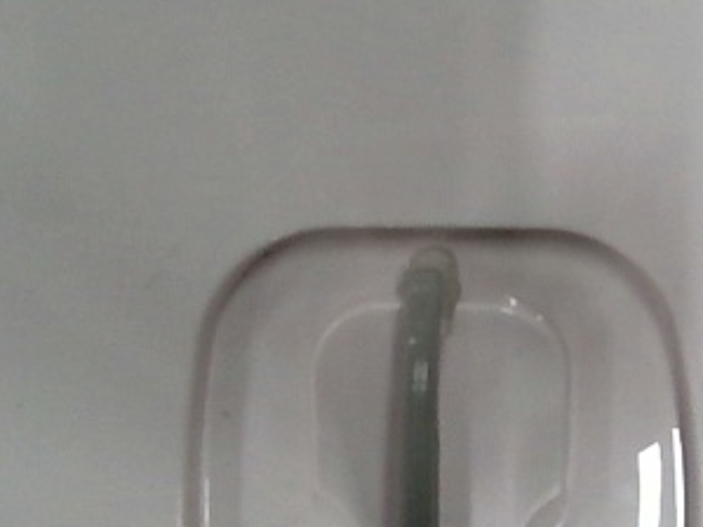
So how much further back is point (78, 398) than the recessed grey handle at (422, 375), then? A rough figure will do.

Along the optical axis, point (78, 398) is offset behind the recessed grey handle at (422, 375) by 3 centimetres.

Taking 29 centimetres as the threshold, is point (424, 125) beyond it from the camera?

No

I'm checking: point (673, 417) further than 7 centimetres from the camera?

Yes

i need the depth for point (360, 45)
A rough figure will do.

Point (360, 45) sits 17 centimetres from the camera.

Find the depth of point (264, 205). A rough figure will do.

The distance between the lens and point (264, 205) is 18 centimetres.

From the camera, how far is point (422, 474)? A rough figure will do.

Point (422, 474) lies at roughly 16 centimetres from the camera.

